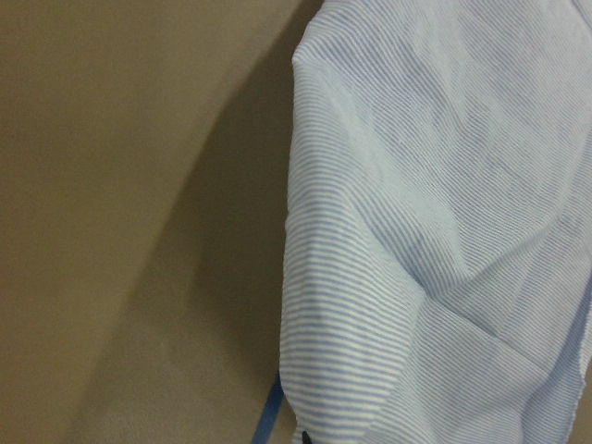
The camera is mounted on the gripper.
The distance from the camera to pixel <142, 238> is 7.6 inches.
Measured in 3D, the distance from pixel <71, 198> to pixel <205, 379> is 4.1 inches.
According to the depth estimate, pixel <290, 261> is 6.2 inches from the camera.
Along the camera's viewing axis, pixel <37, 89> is 6.8 inches out.
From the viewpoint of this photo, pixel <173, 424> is 8.0 inches away.
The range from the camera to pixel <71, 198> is 7.2 inches.
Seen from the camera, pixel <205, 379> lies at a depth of 8.2 inches.
